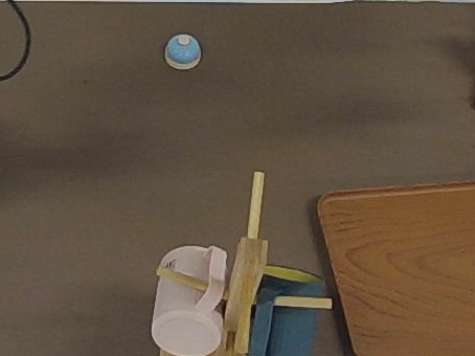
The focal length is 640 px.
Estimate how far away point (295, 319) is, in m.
0.686
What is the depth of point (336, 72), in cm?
114.9
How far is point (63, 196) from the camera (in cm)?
99.4
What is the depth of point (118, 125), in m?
1.073
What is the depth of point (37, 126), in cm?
107.2
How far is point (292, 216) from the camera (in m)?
0.984
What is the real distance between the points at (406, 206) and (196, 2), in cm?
54.5
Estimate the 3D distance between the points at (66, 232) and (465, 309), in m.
0.576
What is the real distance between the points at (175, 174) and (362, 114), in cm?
34.1
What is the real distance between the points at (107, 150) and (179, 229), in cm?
18.1
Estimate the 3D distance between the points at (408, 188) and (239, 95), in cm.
31.3
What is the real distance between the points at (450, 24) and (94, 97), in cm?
68.4
